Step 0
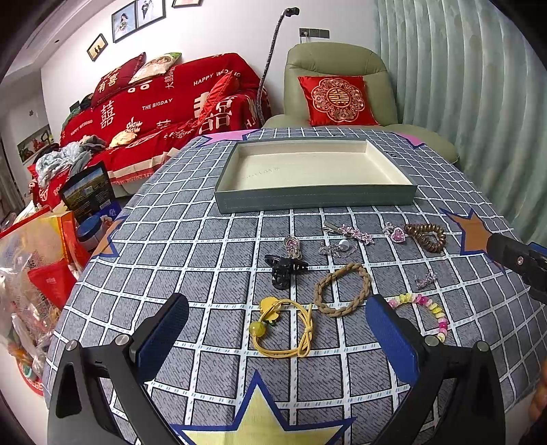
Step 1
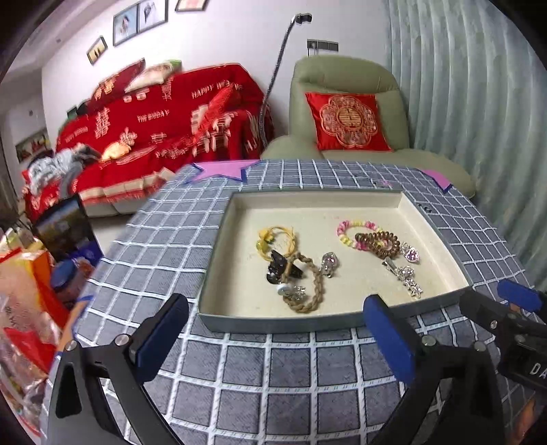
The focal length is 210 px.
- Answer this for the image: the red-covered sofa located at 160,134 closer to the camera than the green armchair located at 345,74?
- no
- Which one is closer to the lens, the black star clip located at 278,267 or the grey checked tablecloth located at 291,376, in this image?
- That's the grey checked tablecloth.
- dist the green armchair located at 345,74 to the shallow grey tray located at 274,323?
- Roughly 1374 mm.
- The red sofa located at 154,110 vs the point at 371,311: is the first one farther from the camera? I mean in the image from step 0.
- yes
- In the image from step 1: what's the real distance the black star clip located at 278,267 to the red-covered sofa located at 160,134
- ~1598 mm
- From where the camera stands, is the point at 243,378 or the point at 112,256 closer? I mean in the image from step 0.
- The closer one is the point at 243,378.
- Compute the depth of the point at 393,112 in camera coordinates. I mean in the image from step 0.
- Close to 1083 mm.
